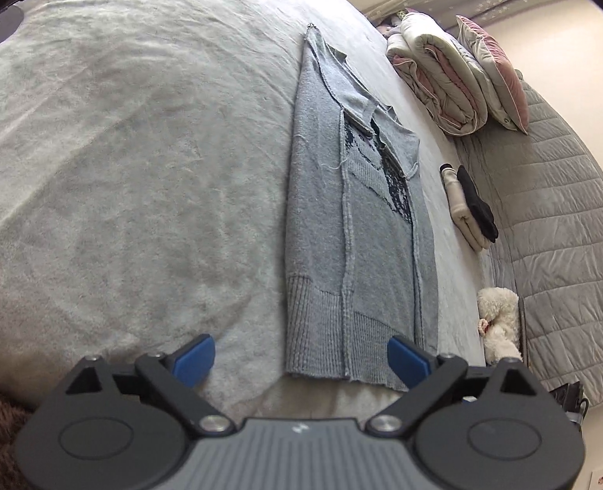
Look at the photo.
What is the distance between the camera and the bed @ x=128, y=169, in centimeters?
The camera is 13.9 centimeters from the bed @ x=128, y=169.
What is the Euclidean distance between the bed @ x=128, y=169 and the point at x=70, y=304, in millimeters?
Around 80 millimeters, point to point.
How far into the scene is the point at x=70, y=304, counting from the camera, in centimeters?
The point at x=70, y=304 sits about 9.6 centimeters away.
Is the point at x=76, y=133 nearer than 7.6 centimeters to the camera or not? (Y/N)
N
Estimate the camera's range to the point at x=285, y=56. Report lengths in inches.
12.8 inches from the camera.
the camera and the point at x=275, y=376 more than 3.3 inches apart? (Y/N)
Y
